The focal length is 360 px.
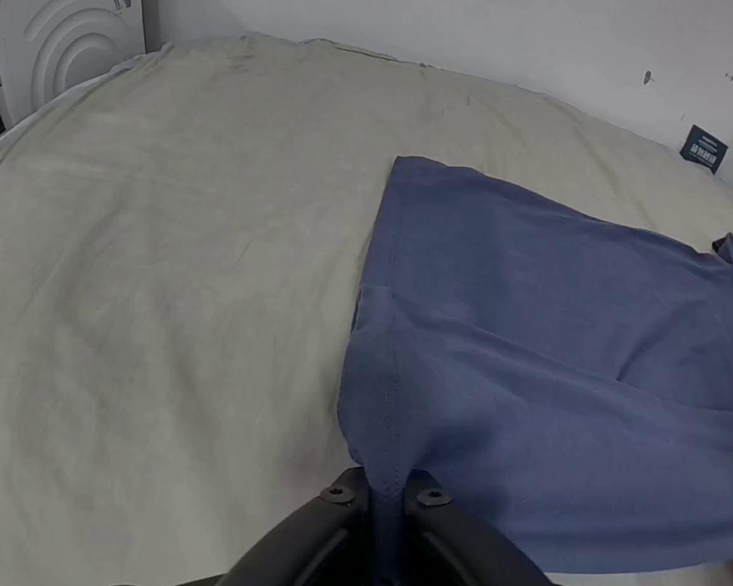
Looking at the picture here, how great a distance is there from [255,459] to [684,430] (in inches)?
10.17

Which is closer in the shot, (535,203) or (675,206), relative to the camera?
(535,203)

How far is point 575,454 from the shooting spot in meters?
0.16

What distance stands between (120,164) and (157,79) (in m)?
0.38

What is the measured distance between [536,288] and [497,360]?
0.260 ft

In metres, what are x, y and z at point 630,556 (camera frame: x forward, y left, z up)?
(0.117, -0.133, -0.134)

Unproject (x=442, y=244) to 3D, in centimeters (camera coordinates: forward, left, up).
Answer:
(27.0, -5.7, 3.7)

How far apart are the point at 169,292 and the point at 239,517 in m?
0.15

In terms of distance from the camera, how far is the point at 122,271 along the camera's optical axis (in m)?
0.24

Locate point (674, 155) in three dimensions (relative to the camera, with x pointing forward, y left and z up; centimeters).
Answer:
(76.8, -90.2, 42.8)

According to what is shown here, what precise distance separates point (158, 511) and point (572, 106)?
114.4 cm

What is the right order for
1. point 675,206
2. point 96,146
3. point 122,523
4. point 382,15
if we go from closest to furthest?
point 122,523
point 96,146
point 675,206
point 382,15

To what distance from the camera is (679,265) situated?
26.8 centimetres

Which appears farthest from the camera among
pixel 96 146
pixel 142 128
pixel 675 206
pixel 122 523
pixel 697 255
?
pixel 675 206

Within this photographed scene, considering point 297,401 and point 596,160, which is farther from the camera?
point 596,160

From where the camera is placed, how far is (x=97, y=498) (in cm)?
13.4

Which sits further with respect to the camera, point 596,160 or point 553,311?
point 596,160

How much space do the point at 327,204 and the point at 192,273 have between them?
0.419 ft

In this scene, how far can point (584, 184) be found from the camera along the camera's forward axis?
0.41 m

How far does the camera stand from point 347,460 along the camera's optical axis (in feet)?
0.55

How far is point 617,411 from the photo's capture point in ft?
0.56

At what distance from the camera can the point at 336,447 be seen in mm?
173

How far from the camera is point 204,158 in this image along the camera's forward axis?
34.8cm
